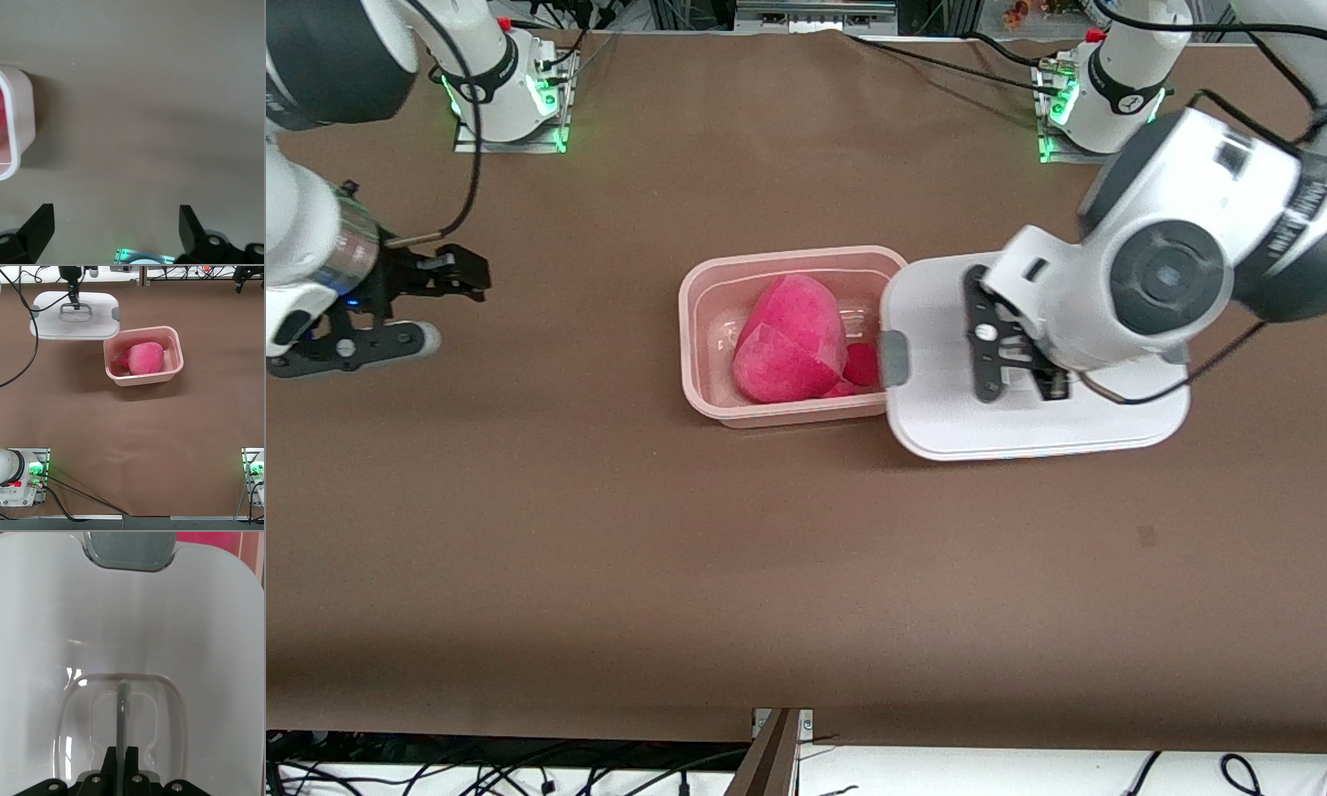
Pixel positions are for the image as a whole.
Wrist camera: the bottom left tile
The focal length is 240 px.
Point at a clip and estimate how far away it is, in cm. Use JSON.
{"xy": [129, 548], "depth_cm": 16.6}
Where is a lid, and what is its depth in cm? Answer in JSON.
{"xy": [12, 644], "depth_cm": 17.4}
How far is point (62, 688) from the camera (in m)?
0.185
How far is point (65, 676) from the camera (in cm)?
18.5
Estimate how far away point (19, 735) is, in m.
0.179
